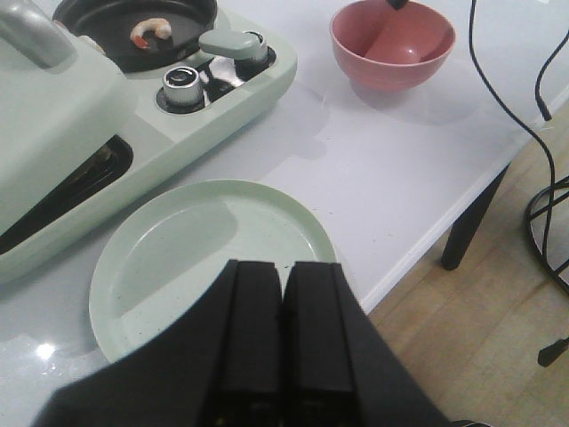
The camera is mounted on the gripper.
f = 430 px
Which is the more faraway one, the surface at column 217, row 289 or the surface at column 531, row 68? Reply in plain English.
Given the surface at column 217, row 289 and the surface at column 531, row 68, the farther one from the lens is the surface at column 531, row 68.
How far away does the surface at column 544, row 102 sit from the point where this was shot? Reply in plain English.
The estimated depth of the surface at column 544, row 102 from the camera is 49 cm.
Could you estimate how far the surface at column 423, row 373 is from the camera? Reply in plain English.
The z-distance from the camera to the surface at column 423, row 373 is 113 cm.
